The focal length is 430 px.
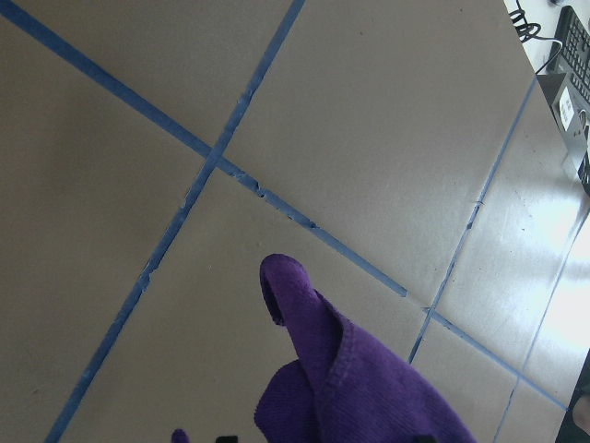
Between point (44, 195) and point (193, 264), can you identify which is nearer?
point (44, 195)

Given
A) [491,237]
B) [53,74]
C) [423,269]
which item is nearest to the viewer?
[53,74]

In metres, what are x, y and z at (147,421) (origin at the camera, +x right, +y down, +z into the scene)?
(-0.119, 0.159, 0.345)

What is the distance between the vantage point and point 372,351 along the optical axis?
0.17 meters

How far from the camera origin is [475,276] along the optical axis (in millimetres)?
652

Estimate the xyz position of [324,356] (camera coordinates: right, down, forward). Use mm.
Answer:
(11, 52, 169)

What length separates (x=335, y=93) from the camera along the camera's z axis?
41.0 centimetres

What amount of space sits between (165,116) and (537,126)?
2.066 ft

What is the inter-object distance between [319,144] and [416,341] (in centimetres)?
32.3

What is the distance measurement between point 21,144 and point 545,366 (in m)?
1.05

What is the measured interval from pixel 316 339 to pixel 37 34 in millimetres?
241

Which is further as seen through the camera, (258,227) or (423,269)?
(423,269)

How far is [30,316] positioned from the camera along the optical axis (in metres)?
0.28

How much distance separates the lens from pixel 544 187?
0.76 meters

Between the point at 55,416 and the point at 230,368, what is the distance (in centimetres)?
14.2

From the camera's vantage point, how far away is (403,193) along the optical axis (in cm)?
50.3

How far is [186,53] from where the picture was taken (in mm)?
313

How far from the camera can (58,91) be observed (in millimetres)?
266

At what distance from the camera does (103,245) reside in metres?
0.30

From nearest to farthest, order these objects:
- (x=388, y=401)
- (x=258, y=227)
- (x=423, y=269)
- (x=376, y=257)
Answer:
(x=388, y=401) < (x=258, y=227) < (x=376, y=257) < (x=423, y=269)

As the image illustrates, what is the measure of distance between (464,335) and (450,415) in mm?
549

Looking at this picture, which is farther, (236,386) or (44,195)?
(236,386)

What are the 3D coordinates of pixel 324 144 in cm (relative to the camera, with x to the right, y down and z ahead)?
(2.8, -7.7, 41.3)
